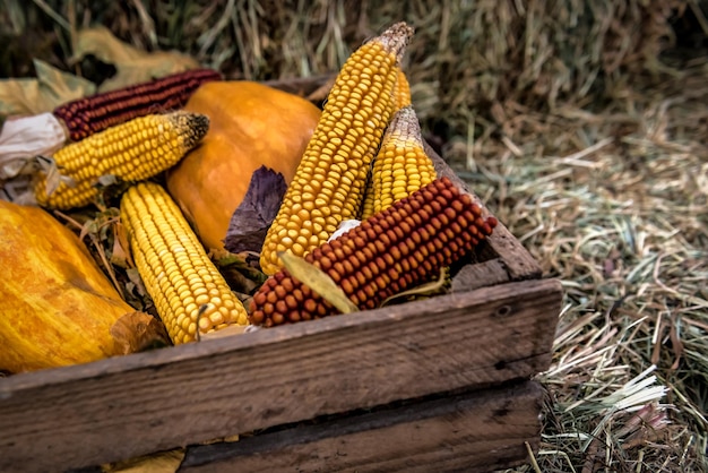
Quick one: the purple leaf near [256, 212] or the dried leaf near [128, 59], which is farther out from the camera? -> The dried leaf, it's more distant.
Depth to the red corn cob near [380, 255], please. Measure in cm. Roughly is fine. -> It's about 71 cm away.
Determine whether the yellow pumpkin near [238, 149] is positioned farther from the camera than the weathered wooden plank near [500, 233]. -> Yes.
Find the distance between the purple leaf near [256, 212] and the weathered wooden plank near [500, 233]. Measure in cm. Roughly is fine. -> Estimated: 19 cm.
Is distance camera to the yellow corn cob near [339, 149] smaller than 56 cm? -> No.
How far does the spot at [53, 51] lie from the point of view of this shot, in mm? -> Somewhere near 1116 mm.
